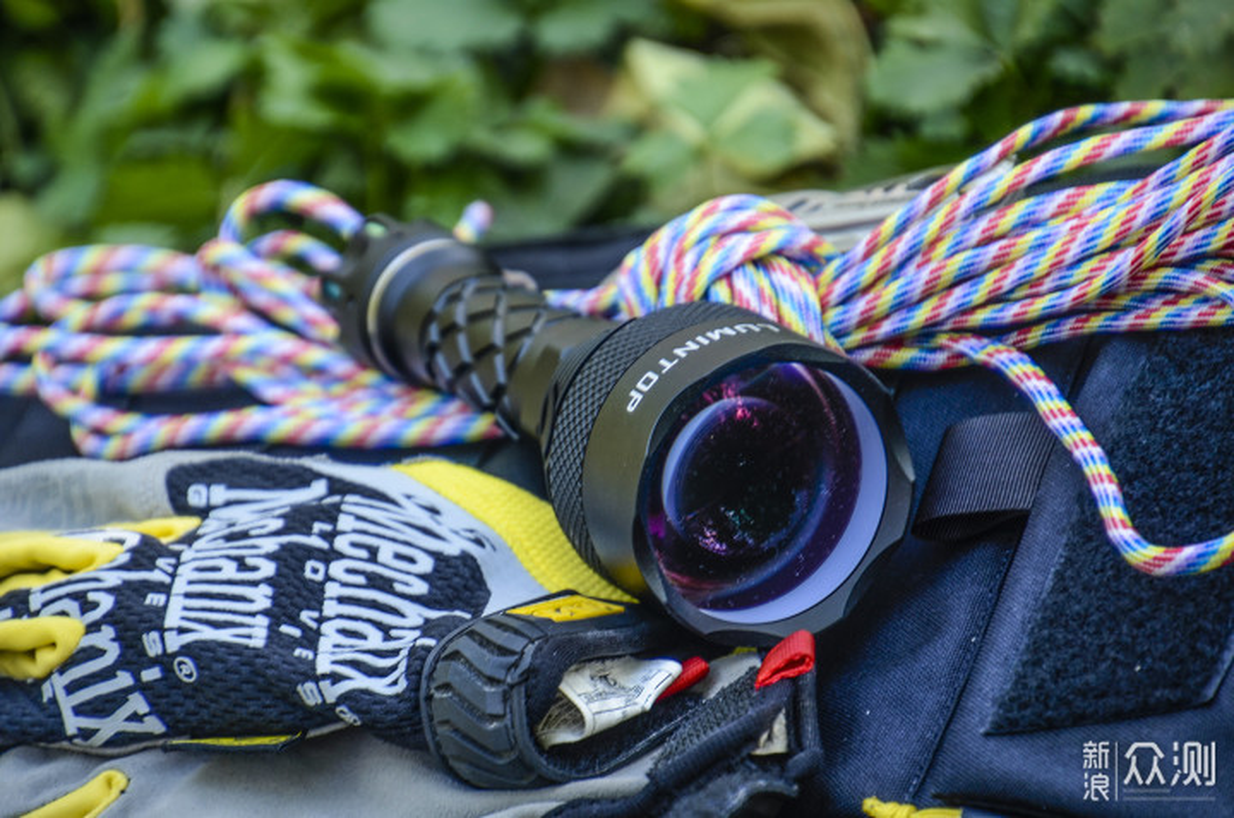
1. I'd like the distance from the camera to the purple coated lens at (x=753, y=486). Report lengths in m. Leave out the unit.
0.366
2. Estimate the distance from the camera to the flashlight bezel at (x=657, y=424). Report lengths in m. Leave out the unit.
0.345
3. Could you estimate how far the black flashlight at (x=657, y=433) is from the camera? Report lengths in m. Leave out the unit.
0.345
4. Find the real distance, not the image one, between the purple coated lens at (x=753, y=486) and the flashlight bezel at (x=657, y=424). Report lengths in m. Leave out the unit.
0.032
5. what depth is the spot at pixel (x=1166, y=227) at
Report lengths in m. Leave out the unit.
0.365
